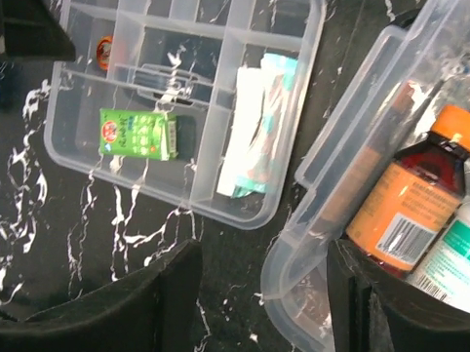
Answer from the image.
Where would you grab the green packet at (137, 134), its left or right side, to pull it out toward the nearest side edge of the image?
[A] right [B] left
[B]
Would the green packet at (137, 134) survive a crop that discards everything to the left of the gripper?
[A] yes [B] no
[B]
